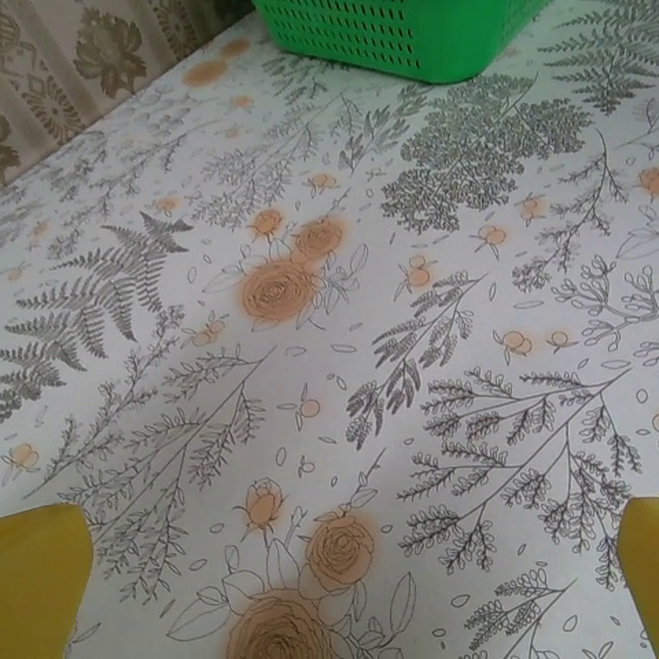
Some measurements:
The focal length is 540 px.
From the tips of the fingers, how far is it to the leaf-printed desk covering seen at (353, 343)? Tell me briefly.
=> About 17.3 cm straight-line.
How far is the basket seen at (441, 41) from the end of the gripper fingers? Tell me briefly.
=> 33.1 cm away.
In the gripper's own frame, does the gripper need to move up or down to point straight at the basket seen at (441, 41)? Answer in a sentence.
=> You'd move up.
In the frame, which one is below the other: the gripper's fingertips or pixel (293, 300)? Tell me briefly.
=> In the frame, the gripper's fingertips are below pixel (293, 300).
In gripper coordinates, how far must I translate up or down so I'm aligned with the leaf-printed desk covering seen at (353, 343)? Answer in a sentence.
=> It's 4.9 cm down in the gripper's frame.
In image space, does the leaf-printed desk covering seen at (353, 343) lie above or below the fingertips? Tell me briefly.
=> In the camera image, the leaf-printed desk covering seen at (353, 343) is above the fingertips.
